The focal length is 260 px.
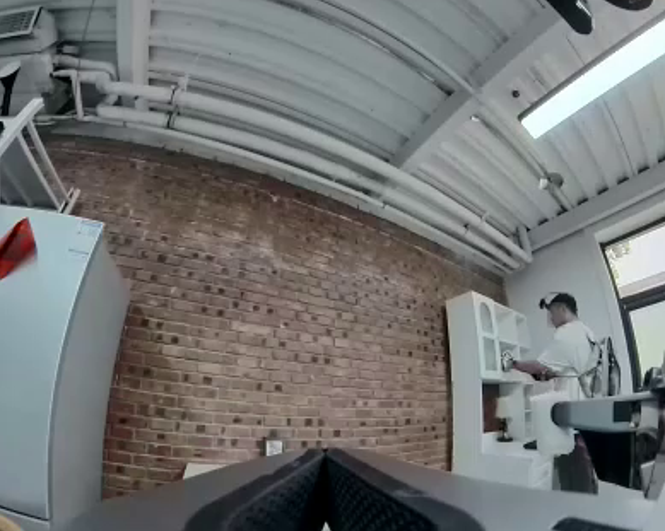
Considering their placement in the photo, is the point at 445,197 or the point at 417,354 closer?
the point at 417,354

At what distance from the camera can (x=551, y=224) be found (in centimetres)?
243.6

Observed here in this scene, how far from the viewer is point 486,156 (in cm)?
197.4

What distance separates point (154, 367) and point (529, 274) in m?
3.502

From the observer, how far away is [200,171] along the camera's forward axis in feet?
5.178

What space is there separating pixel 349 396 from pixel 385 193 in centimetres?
140.9

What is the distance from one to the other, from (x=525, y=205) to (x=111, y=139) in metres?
3.523

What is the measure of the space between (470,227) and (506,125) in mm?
898

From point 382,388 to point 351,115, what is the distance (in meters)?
1.880

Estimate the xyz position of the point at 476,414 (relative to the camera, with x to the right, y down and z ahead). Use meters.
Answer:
(0.988, 0.949, 1.423)

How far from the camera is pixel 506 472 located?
107.6cm

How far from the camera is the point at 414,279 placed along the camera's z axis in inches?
80.17

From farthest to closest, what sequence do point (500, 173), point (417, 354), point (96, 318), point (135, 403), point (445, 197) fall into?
point (500, 173) > point (445, 197) > point (417, 354) > point (135, 403) > point (96, 318)

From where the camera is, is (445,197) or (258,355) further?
(445,197)

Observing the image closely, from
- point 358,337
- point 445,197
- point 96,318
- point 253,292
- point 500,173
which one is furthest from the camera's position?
point 500,173

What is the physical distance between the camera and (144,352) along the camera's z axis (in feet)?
3.252

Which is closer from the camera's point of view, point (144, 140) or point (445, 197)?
point (144, 140)

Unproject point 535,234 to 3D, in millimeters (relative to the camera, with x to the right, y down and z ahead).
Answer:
(2274, -443, 2575)

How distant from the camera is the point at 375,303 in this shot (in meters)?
1.741

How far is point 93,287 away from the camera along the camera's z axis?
0.629 m

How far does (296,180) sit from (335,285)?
82.7 cm

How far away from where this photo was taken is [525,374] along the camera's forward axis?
71.33 inches

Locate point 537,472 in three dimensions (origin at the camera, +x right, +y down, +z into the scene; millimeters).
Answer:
(1244, 1122, 977)
